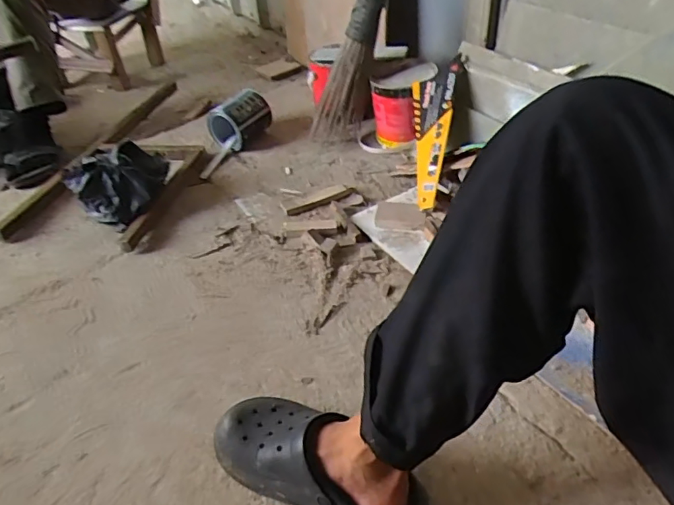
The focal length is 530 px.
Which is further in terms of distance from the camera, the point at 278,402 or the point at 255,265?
the point at 255,265

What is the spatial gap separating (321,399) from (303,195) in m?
0.503

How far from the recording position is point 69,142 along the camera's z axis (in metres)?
1.524

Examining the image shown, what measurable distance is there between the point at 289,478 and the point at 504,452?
27.7cm

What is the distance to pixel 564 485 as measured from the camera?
636mm

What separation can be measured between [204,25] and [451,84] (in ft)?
5.048

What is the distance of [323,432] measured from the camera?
60.5cm

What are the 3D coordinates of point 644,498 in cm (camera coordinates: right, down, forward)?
(35.8, 28.7, 61.6)

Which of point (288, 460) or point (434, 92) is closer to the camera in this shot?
point (288, 460)

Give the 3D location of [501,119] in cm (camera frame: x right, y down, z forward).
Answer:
(32.0, -25.8, 102.6)

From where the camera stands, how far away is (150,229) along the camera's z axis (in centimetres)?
107.9

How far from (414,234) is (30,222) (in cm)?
81.6

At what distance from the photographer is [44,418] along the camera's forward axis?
2.561 feet

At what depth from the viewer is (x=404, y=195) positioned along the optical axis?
1.086 meters

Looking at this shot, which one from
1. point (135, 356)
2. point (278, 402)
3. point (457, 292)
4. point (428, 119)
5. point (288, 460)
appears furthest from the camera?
point (428, 119)

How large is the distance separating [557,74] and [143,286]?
85.7 cm

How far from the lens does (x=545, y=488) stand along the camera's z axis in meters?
0.636

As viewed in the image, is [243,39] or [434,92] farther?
[243,39]

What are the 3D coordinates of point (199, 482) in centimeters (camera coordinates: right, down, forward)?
(-17.7, 29.8, 68.3)

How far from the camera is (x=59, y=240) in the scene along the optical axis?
1.105 meters

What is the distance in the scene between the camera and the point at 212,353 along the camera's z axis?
838 millimetres

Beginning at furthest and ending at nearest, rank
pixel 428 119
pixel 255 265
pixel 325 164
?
pixel 325 164 > pixel 428 119 > pixel 255 265

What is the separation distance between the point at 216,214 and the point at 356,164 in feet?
1.102
